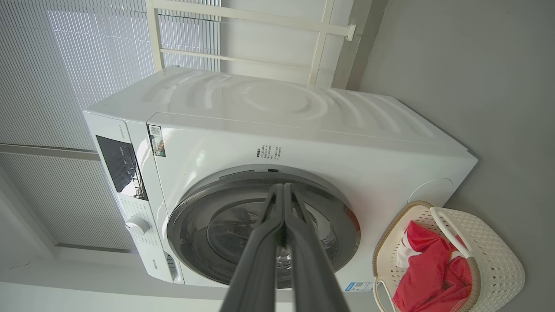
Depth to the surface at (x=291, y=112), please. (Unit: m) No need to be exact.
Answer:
Close to 0.49 m.
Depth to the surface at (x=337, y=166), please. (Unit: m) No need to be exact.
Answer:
Close to 0.42 m.
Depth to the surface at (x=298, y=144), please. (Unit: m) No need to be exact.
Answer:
Close to 0.40 m.
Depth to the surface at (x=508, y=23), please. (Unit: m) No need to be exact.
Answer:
Close to 0.36 m.
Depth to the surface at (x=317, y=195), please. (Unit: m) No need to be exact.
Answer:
Close to 0.40 m.
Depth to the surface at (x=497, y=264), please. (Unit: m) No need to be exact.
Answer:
Close to 0.29 m.
